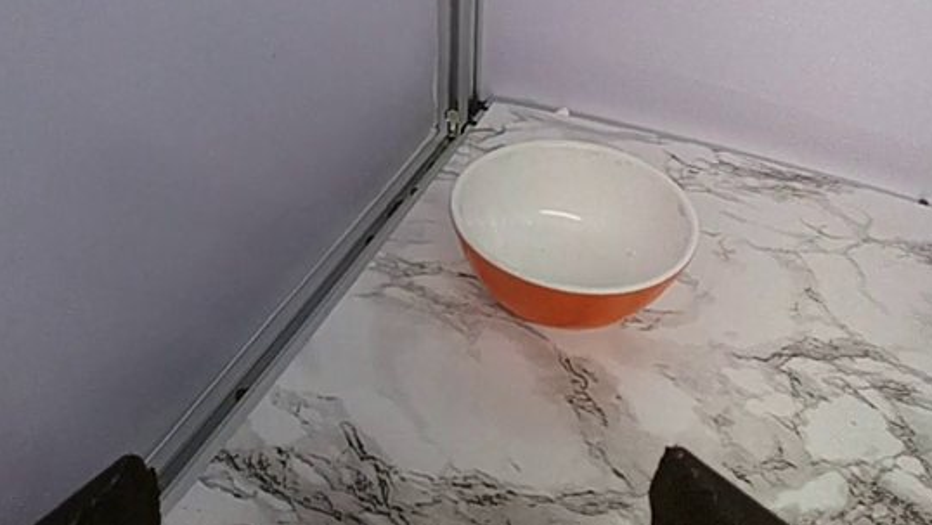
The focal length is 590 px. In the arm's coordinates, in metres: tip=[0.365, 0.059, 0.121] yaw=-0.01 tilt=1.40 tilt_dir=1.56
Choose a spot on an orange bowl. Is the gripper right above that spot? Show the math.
Orange bowl: pixel (577, 233)
Where the gripper would land: below the picture
Gap right in the picture: about 0.093 m
Gap up in the picture: about 0.188 m
Picture right, in the arm's axes = (cos(yaw), sin(yaw)) = (cos(-0.01), sin(-0.01)) = (1.000, -0.010)
Picture up, in the arm's axes = (-sin(yaw), cos(yaw)) = (0.010, 1.000)
Move = gap right * picture right + gap up * picture up = 0.093 * (1.000, -0.010) + 0.188 * (0.010, 1.000) = (0.095, 0.187) m
New position = tip + move = (0.365, 0.059) + (0.095, 0.187) = (0.460, 0.246) m
Distance to move = sqrt(0.095^2 + 0.187^2) = 0.210 m
Lined up (within 0.02 m)? 0.210 >= 0.02, so no
